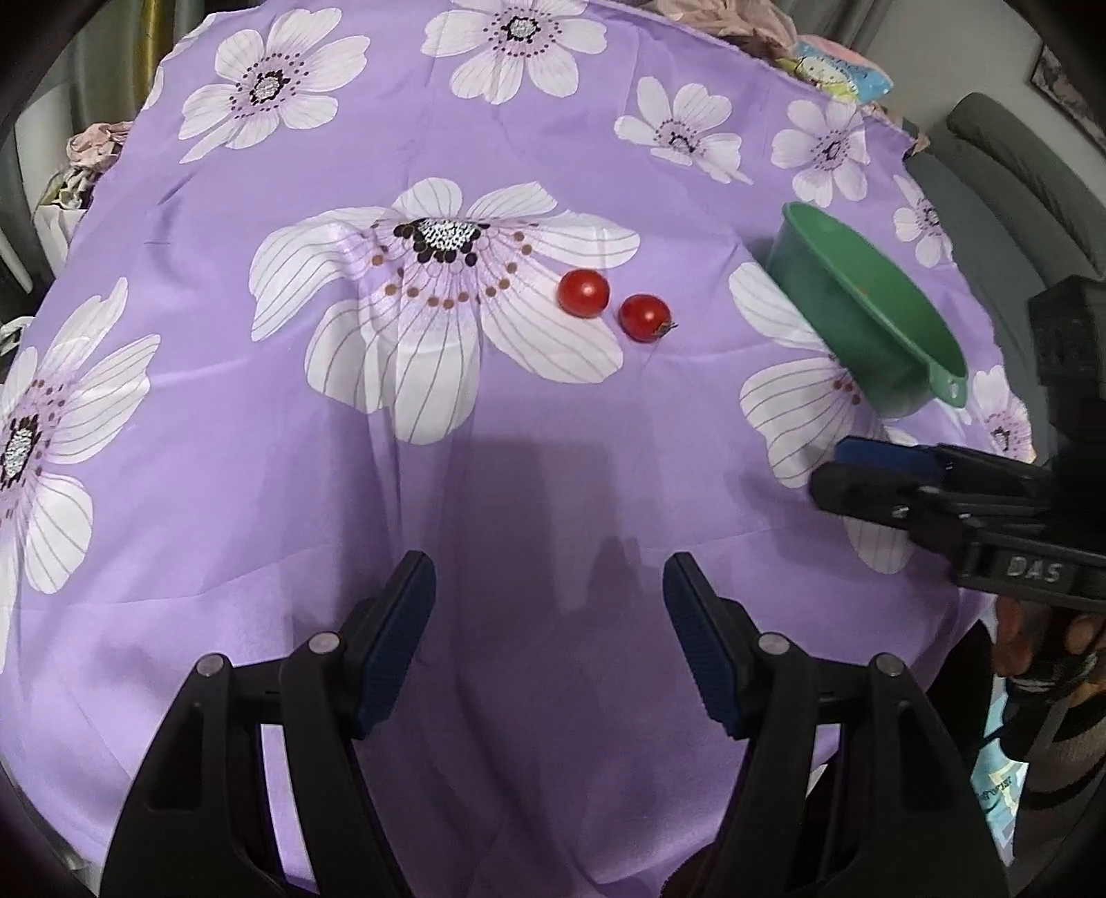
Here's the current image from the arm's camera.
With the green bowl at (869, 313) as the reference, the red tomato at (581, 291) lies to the left in the picture.
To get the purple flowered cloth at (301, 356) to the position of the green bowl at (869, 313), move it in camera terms 29.3 centimetres right, 4.6 centimetres up and 4.8 centimetres forward.
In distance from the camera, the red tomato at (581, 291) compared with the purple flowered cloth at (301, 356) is farther.
